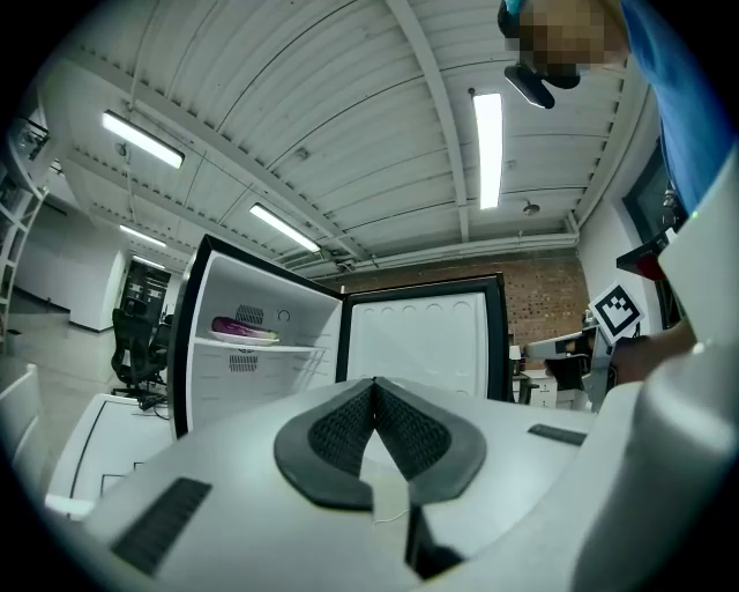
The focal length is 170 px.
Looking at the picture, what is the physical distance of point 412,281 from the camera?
3.176 m

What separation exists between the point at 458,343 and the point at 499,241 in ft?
8.879

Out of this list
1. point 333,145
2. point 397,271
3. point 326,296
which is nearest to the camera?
point 326,296

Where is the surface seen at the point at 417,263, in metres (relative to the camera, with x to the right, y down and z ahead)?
(0.854, -0.549, 3.119)

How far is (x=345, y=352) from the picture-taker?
1.562 ft

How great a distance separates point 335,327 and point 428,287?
11.87 inches

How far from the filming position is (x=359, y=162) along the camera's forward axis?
1.650m

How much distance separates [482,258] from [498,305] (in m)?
3.016

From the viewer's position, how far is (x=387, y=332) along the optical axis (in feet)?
1.413

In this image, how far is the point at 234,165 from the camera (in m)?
1.370

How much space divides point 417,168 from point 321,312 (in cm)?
193.9

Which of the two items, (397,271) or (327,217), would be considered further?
(397,271)

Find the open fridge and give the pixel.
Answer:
(263, 382)

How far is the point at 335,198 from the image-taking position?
2.206 meters

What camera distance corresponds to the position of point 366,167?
5.585ft

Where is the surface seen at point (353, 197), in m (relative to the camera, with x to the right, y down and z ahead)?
(-0.229, -1.292, 2.174)

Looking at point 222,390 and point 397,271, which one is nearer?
point 222,390

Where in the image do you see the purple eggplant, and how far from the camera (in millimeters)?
[243, 330], 336 millimeters

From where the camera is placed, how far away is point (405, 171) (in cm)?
172.1
